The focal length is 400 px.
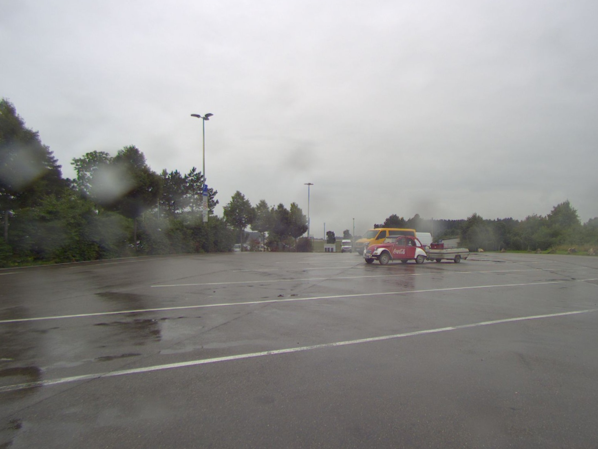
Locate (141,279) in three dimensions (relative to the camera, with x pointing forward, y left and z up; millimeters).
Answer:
(12168, 4751, -1602)

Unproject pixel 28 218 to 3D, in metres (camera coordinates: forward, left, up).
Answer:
(17.68, 11.77, 0.23)

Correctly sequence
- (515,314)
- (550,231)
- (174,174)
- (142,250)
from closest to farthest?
1. (515,314)
2. (142,250)
3. (174,174)
4. (550,231)

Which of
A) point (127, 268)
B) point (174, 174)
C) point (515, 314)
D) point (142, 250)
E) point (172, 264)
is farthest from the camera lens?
point (174, 174)

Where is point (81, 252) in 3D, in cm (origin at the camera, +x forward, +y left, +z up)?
(1978, 1064, -130)

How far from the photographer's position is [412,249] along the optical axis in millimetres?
21574

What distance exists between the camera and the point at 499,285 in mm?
11782

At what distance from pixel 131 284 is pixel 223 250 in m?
22.3

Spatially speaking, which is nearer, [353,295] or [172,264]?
[353,295]

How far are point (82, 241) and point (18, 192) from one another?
382 cm

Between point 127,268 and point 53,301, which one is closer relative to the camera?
point 53,301

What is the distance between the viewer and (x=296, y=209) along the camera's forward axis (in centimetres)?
5487

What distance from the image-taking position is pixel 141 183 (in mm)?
22888

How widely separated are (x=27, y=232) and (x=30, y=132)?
13.9 feet

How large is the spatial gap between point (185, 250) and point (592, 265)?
24.5 m

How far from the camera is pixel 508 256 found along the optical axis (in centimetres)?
2798

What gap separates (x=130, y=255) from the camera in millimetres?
21549

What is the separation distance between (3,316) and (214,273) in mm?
9572

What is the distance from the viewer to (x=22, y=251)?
17.9 metres

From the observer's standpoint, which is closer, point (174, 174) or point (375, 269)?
point (375, 269)

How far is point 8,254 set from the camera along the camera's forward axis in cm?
1649

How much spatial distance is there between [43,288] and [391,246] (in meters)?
16.7

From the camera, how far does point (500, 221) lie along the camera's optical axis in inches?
2895
